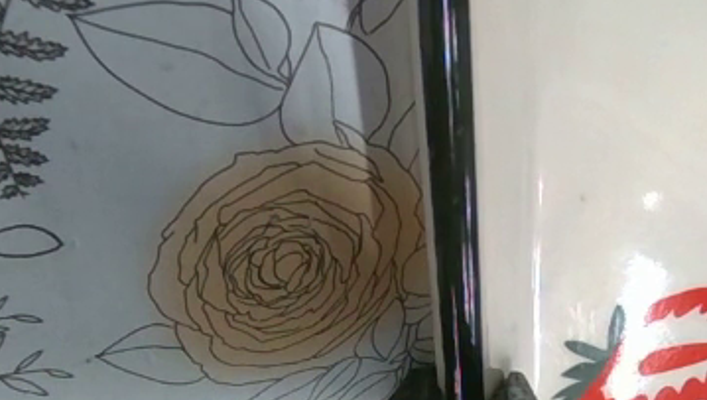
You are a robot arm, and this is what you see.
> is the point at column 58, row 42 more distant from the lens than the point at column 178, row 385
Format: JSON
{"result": false}
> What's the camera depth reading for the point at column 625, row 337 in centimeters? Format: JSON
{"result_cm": 16.0}
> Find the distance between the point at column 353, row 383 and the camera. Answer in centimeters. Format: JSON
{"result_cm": 14.0}
